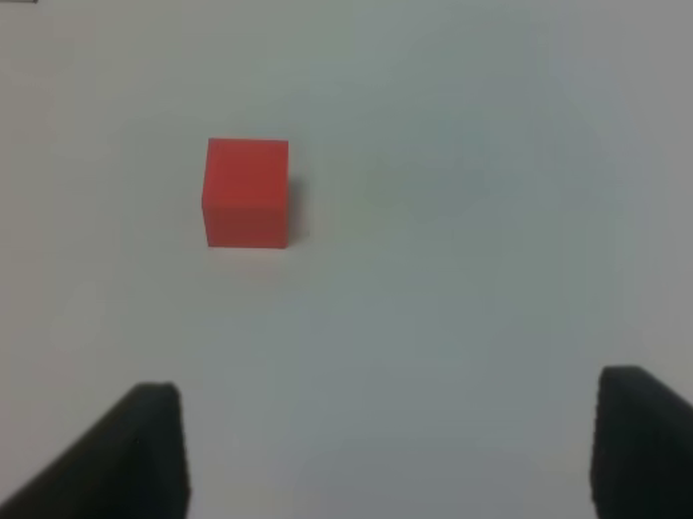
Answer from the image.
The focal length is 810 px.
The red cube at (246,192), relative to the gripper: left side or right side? left
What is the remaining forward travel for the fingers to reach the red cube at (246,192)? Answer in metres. 0.262m
